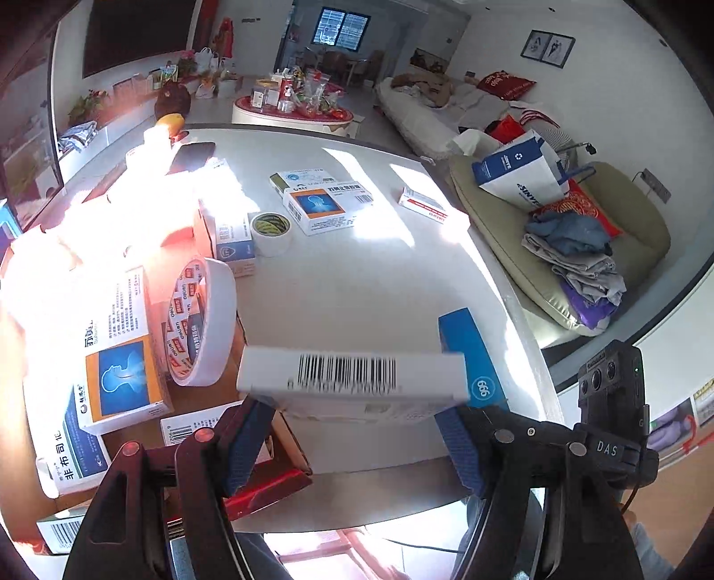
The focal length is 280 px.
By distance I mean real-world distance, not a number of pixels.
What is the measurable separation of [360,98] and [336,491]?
4.71 meters

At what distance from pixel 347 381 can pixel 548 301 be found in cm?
80.2

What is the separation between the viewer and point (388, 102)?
8.106 ft

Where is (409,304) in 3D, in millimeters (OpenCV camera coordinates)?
(69, -3, 325)

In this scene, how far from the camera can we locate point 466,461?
2.88 inches

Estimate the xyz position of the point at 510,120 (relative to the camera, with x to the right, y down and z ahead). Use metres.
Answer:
(0.912, -1.079, 1.108)

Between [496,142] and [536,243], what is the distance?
33.66 inches

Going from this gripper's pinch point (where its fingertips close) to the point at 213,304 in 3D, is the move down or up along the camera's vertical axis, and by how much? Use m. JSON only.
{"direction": "up", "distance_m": 0.037}

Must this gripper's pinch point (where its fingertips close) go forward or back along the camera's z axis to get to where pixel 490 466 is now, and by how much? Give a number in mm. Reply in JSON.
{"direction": "back", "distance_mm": 68}

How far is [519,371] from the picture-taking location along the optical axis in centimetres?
31.5

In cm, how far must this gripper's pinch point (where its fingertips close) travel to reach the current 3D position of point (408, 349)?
16.7

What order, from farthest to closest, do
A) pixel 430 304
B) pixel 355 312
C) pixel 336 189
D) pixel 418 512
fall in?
pixel 336 189 > pixel 430 304 > pixel 355 312 > pixel 418 512

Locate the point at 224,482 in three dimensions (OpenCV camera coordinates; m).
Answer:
(-0.037, 0.051, 0.062)

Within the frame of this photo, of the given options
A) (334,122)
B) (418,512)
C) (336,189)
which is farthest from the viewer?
(334,122)

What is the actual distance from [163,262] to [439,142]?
1752mm

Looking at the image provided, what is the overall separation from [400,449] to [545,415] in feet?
0.76

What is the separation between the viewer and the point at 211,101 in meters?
2.16

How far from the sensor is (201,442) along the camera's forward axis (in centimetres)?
6.8

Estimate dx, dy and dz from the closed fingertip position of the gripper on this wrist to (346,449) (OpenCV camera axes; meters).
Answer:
(-0.005, 0.085, 0.078)

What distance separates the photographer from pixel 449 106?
2245 millimetres

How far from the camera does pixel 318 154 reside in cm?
50.6

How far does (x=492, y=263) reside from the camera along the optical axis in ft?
1.47

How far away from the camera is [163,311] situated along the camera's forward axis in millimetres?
216

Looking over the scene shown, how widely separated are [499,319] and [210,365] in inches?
14.55

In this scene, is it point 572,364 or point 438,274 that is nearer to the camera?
point 438,274

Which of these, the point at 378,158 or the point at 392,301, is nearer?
the point at 392,301

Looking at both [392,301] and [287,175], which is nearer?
[392,301]
